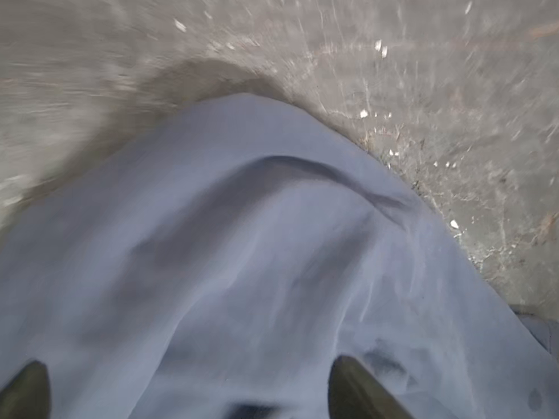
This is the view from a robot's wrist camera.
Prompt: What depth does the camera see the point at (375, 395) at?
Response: The point at (375, 395) sits about 8.3 centimetres away.

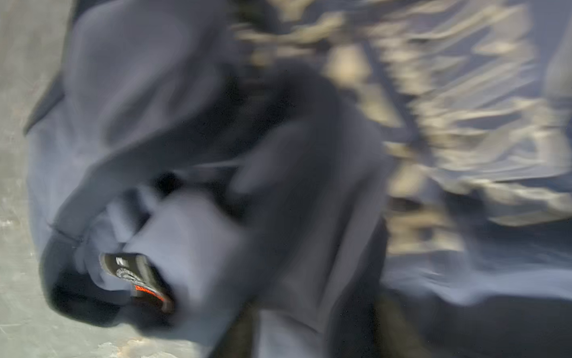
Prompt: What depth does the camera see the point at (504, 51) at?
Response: The point at (504, 51) sits about 8.4 centimetres away.

